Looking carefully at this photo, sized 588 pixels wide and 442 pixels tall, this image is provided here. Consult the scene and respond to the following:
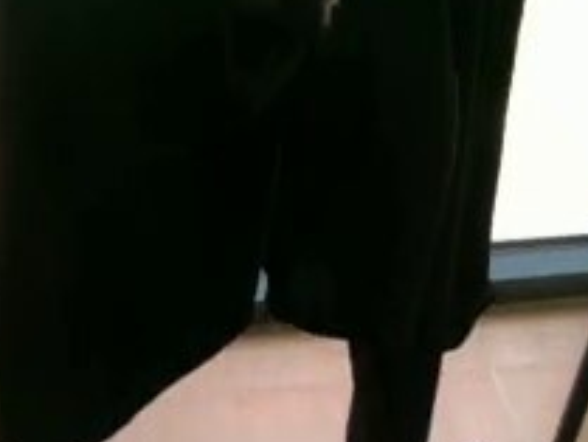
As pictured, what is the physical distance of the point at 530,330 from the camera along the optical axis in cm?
166.1

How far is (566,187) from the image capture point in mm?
1793

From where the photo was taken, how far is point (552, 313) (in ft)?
5.574

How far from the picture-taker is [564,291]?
173.2 centimetres

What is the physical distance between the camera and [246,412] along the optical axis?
4.843ft

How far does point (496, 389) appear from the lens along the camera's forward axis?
1.540m

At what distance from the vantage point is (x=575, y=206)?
5.965 ft

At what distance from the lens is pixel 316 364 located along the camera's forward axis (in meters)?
1.573

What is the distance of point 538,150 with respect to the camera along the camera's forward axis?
1748mm
